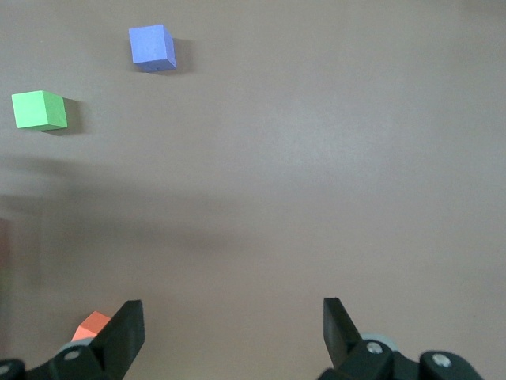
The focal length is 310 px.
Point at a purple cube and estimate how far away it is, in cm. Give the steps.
Position in the image: (151, 46)
Edges: (149, 26), (155, 71)
Size in pixels = √((155 − 149)² + (71 − 26)²) = 45 px
Physical size ≈ 7.9 cm
Distance = focal length × physical size / size in pixels = 310 × 7.9 / 45 = 54.4 cm
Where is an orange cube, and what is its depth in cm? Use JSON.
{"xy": [92, 324], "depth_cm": 61.2}
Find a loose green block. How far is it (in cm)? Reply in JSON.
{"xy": [39, 110], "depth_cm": 54.3}
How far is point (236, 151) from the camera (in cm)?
60.8
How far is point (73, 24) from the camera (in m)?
0.591
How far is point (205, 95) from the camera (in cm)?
59.9
